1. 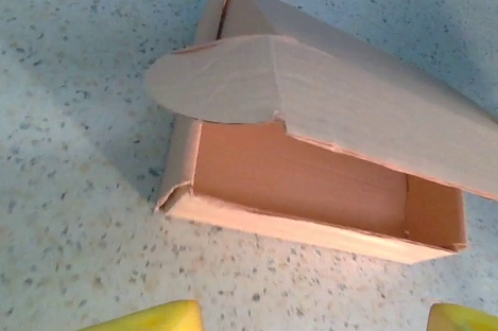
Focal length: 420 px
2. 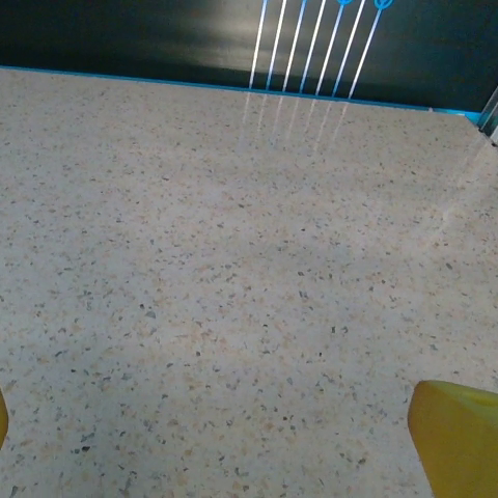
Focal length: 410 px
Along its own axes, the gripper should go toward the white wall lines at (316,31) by 11 centimeters right and 9 centimeters up.
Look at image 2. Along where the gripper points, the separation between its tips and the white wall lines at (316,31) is 39 centimeters.
